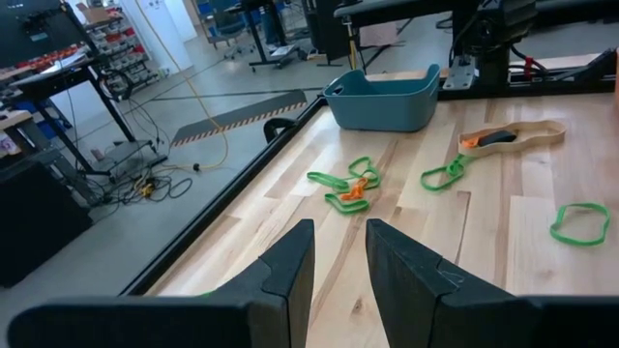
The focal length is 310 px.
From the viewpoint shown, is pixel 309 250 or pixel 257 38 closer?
pixel 309 250

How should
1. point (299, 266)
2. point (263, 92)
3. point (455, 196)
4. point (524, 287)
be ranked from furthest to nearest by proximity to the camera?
point (263, 92)
point (455, 196)
point (524, 287)
point (299, 266)

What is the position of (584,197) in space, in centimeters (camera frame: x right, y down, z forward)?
(30.9, 2.4, 35.1)

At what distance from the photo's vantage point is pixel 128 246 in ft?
6.546

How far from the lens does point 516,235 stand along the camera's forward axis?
1.100 ft

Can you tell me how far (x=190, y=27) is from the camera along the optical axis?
5.641 m

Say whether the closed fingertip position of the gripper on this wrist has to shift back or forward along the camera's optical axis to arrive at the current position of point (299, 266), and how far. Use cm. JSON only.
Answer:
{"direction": "back", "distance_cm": 3.9}

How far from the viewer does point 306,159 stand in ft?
1.916

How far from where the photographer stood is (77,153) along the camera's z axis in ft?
8.742

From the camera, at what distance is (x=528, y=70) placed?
577 millimetres

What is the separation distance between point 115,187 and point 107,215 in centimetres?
42.2

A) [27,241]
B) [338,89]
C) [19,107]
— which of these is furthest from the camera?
[19,107]

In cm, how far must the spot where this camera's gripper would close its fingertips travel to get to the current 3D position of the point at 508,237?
30.7

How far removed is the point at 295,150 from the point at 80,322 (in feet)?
1.938

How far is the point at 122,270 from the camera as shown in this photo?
5.968ft

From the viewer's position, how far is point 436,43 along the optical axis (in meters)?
3.540

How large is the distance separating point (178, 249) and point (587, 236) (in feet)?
1.622

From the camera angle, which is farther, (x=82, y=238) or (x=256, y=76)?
(x=256, y=76)

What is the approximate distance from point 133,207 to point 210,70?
375.6 centimetres

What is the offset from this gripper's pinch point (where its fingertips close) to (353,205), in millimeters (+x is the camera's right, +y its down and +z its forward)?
(48, 21, 332)

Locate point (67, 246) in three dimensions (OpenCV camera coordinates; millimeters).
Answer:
(-1729, 495, 2186)

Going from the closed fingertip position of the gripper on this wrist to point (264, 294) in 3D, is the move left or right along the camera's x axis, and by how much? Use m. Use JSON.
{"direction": "left", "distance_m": 0.019}

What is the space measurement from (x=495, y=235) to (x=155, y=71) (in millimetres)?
6300

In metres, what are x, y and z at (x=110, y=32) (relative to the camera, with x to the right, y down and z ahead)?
(-3.242, -2.324, 4.983)

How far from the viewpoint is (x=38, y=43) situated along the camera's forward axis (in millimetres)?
2401

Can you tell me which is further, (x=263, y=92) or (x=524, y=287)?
(x=263, y=92)

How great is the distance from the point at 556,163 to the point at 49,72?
3120 mm
